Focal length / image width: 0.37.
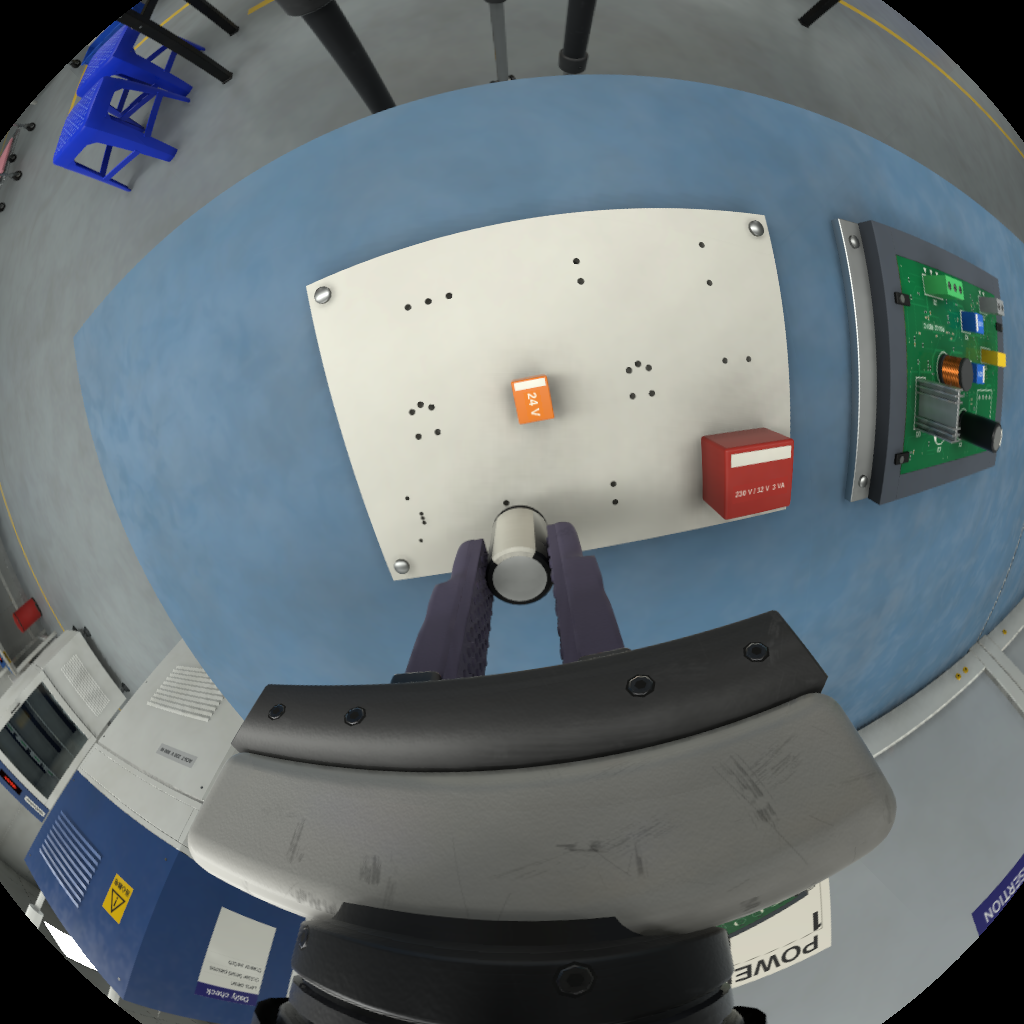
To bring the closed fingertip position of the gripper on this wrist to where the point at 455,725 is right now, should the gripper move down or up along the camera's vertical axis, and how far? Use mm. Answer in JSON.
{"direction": "down", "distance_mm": 18}

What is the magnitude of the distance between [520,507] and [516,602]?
1.71 inches

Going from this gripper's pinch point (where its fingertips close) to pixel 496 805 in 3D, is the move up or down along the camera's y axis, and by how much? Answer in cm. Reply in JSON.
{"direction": "down", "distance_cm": 2.2}

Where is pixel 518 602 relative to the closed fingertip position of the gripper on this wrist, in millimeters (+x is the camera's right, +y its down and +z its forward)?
(-1, 17, -14)

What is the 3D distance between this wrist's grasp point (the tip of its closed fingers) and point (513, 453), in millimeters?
54

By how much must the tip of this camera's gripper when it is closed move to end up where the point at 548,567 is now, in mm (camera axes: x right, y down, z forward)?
(10, 3, -20)

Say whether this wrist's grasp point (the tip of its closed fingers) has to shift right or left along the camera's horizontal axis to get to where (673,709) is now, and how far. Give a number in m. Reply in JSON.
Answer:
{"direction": "right", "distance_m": 0.020}

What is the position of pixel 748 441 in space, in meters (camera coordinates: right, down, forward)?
(0.111, -0.033, 0.153)

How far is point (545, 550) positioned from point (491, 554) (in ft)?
0.064

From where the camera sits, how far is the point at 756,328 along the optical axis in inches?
5.94

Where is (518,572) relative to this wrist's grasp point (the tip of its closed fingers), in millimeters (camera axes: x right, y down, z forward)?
(-1, 5, -19)

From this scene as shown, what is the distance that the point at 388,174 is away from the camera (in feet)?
0.440

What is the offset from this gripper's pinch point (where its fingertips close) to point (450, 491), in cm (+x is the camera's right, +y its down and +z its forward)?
(-3.4, -2.7, 3.9)

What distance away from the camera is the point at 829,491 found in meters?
0.196

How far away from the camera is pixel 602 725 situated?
4.9 centimetres

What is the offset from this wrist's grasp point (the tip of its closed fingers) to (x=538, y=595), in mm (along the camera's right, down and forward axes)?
(6, 14, -15)

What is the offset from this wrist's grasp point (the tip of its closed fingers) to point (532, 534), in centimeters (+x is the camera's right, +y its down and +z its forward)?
(0.4, -0.8, -1.1)

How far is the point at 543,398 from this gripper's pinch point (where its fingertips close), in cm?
6.5

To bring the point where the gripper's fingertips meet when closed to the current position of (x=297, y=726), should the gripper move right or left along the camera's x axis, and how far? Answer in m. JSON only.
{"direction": "left", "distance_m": 0.045}
